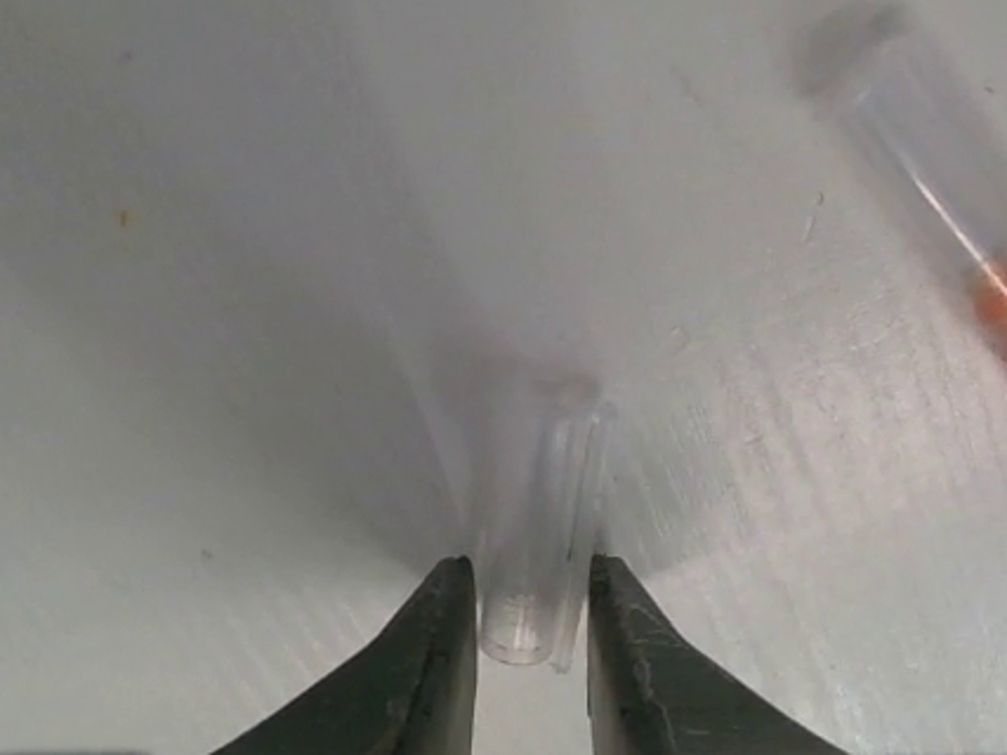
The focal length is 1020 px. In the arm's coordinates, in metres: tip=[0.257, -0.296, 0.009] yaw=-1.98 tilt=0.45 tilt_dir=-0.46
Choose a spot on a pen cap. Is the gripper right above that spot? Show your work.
Pen cap: at (899, 104)
Where the gripper would land: (529, 574)
Gap right in the picture ~ 0.045 m
Gap up in the picture ~ 0.065 m
Picture right, in the arm's axes = (cos(yaw), sin(yaw)) = (cos(-1.98), sin(-1.98)) = (-0.398, -0.917)
Picture up, in the arm's axes = (-sin(yaw), cos(yaw)) = (0.917, -0.398)
Move = gap right * picture right + gap up * picture up = 0.045 * (-0.398, -0.917) + 0.065 * (0.917, -0.398) = (0.042, -0.067) m
New position = tip + move = (0.257, -0.296) + (0.042, -0.067) = (0.299, -0.363) m
Distance to move = sqrt(0.042**2 + (-0.067)**2) = 0.079 m
Lined up (within 0.02 m)? 0.079 >= 0.02, so no
